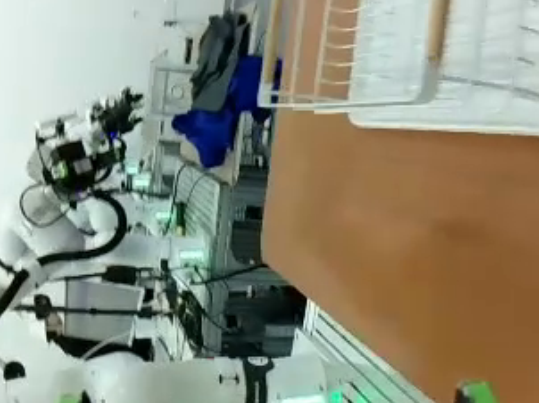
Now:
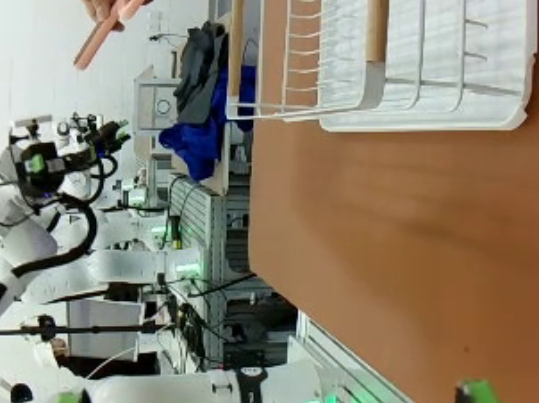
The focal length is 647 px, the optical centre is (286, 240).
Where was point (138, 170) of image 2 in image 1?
[144, 154]
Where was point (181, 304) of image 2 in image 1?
[181, 291]
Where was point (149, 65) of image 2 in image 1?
[162, 50]
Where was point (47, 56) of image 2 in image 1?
[62, 33]
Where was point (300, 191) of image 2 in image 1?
[321, 184]
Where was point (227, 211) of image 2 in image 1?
[234, 201]
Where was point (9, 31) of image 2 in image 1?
[26, 6]
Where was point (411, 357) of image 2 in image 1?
[430, 355]
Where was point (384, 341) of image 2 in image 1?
[402, 338]
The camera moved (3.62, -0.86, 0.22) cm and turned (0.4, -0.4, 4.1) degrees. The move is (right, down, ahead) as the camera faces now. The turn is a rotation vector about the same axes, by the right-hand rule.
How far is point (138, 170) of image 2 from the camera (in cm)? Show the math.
Same point in image 1: (144, 154)
Lens distortion: small
With the camera's turn undone = (144, 154) rotated by (-0.4, 0.4, -4.1) degrees = (143, 169)
Shift in x = 143 - 138 = 5 px, too small to triangulate
Depth ~ 304.4 cm
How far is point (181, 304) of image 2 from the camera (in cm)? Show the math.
Same point in image 1: (181, 291)
Lens distortion: small
With the camera's turn undone = (181, 291) rotated by (-0.4, 0.4, -4.1) degrees = (190, 303)
Shift in x = 190 - 181 = 9 px, too small to triangulate
Depth ~ 239.3 cm
